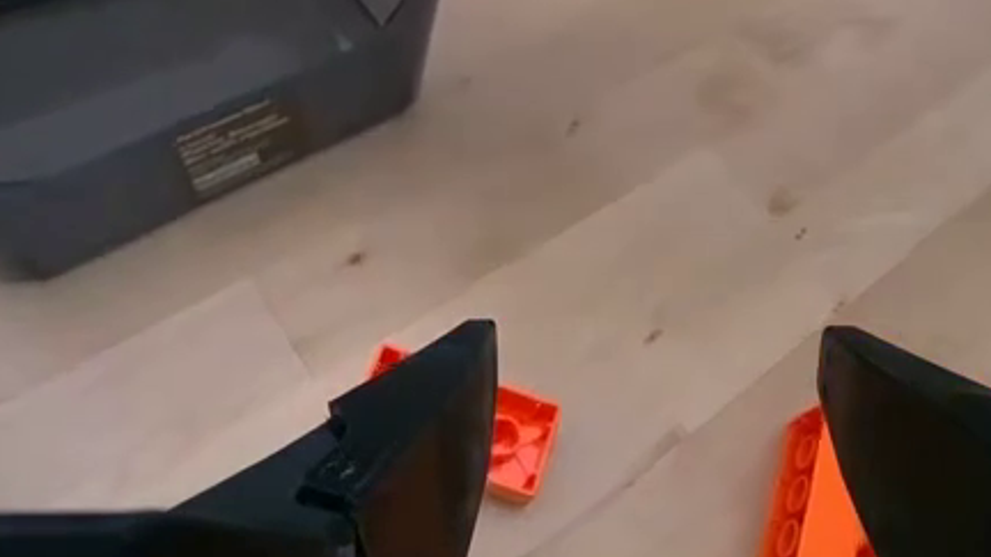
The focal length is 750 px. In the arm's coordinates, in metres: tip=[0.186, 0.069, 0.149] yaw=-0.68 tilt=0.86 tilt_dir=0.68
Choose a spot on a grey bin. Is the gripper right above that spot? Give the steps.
Grey bin: pixel (83, 106)
Spot straight below the gripper: (502, 517)
Offset right in the image ≈ -0.174 m
Offset up in the image ≈ 0.149 m
Image right, in the arm's axes = (cos(yaw), sin(yaw)) = (cos(-0.68), sin(-0.68)) = (0.778, -0.629)
Image up, in the arm's axes = (-sin(yaw), cos(yaw)) = (0.629, 0.778)
Move = offset right · image right + offset up · image up = -0.174 · (0.778, -0.629) + 0.149 · (0.629, 0.778) = (-0.042, 0.225) m
New position = tip + move = (0.186, 0.069) + (-0.042, 0.225) = (0.144, 0.294) m
Distance to move = √((-0.042)² + 0.225²) = 0.229 m
Lined up (within 0.02 m)? 0.229 ≥ 0.02, so no
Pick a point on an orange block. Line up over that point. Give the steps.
Orange block: pixel (813, 537)
Spot straight below the gripper: (502, 517)
Offset right in the image ≈ 0.098 m
Offset up in the image ≈ -0.008 m
Image right, in the arm's axes = (cos(yaw), sin(yaw)) = (cos(-0.68), sin(-0.68)) = (0.778, -0.629)
Image up, in the arm's axes = (-sin(yaw), cos(yaw)) = (0.629, 0.778)
Move = offset right · image right + offset up · image up = 0.098 · (0.778, -0.629) + (-0.008) · (0.629, 0.778) = (0.071, -0.068) m
New position = tip + move = (0.186, 0.069) + (0.071, -0.068) = (0.257, 0.001) m
Distance to move = √(0.071² + (-0.068)²) = 0.098 m
Lined up before moving (within 0.02 m)? 0.098 ≥ 0.02, so no
